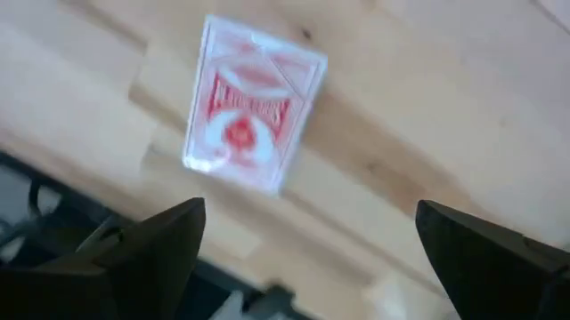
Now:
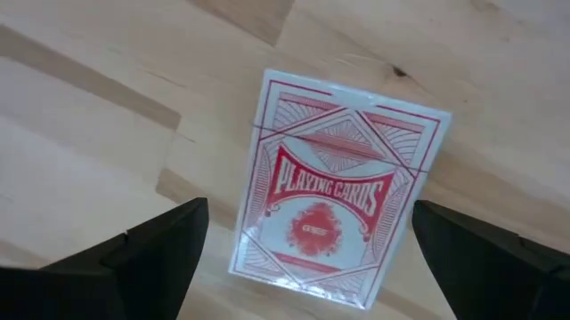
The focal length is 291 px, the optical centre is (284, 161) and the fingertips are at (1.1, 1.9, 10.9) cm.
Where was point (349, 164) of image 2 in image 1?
[262, 89]
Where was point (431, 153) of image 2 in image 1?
[314, 86]
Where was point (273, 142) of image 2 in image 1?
[212, 69]
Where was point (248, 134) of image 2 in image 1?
[194, 60]
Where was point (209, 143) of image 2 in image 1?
[168, 63]
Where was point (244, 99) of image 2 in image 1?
[195, 33]
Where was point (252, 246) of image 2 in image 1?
[198, 144]
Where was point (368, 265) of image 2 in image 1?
[274, 160]
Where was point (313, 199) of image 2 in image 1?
[239, 113]
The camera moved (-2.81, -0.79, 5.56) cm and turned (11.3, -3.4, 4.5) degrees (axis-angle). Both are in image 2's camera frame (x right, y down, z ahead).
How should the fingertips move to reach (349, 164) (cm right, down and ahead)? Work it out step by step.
Same point in image 1: (262, 89)
Lens distortion: small
Without the rotation = (262, 89) rotated by (-11.3, 3.4, -4.5) degrees = (277, 149)
Disparity in x = 277 − 349 = -72 px
Pixels from centre = 277 − 284 = -7 px
Depth = (focal length × move right − pixels from centre × move ahead) ÷ disparity = (291 × (-2.81) − (-7) × 5.56) ÷ (-72) = (-817.71 − (-38.92)) ÷ (-72) = -778.79 ÷ (-72) = 10.8 cm
Right of the camera = (x − centre x) × depth ÷ focal length = (349 − 284) × 10.8 ÷ 291 = 2.4 cm
Down from the camera = (y − centre y) × depth ÷ focal length = (164 − 161) × 10.8 ÷ 291 = 0.1 cm
Offset = (right, down, depth) − fingertips = (2.4, 0.1, 10.8) − (1.1, 1.9, 10.9) = (1.3, -1.8, -0.1) cm
Between the fingers? maybe
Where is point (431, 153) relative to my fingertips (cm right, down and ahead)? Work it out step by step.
Same point in image 1: (314, 86)
Lens distortion: small
Without the rotation = (314, 86) rotated by (-11.3, 3.4, -4.5) degrees = (327, 142)
Disparity in x = 327 − 431 = -104 px
Pixels from centre = 327 − 284 = 43 px
Depth = (focal length × move right − pixels from centre × move ahead) ÷ disparity = (291 × (-2.81) − 43 × 5.56) ÷ (-104) = (-817.71 − 239.08) ÷ (-104) = -1056.79 ÷ (-104) = 10.2 cm
Right of the camera = (x − centre x) × depth ÷ focal length = (431 − 284) × 10.2 ÷ 291 = 5.2 cm
Down from the camera = (y − centre y) × depth ÷ focal length = (153 − 161) × 10.2 ÷ 291 = -0.3 cm
Offset = (right, down, depth) − fingertips = (5.2, -0.3, 10.2) − (1.1, 1.9, 10.9) = (4.1, -2.2, -0.7) cm
Between the fingers? no
